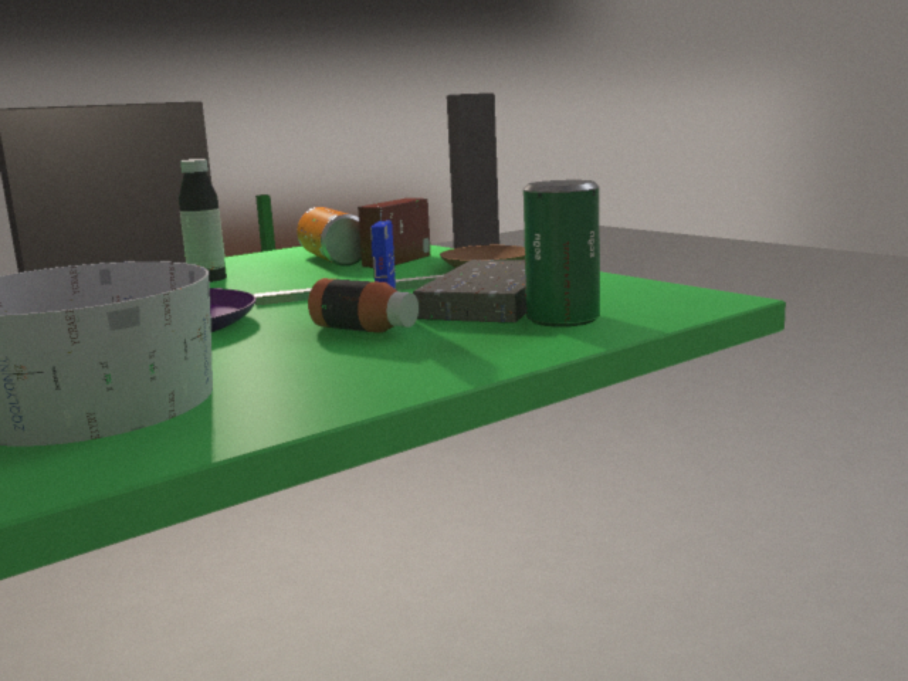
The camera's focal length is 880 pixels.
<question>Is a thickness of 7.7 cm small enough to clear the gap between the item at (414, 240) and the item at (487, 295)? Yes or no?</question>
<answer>yes</answer>
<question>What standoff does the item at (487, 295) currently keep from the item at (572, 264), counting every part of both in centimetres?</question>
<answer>0.5 cm</answer>
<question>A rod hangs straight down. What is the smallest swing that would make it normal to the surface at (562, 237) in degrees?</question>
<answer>90 degrees</answer>
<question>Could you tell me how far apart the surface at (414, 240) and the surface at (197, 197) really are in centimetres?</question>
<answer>27.4 cm</answer>
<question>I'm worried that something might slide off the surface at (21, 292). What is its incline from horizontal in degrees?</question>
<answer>86 degrees</answer>
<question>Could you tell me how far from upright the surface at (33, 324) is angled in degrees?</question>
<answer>4 degrees</answer>
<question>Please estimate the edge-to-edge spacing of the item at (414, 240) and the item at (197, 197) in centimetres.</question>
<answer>16.7 cm</answer>
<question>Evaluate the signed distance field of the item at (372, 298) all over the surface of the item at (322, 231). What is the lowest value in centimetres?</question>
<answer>29.3 cm</answer>
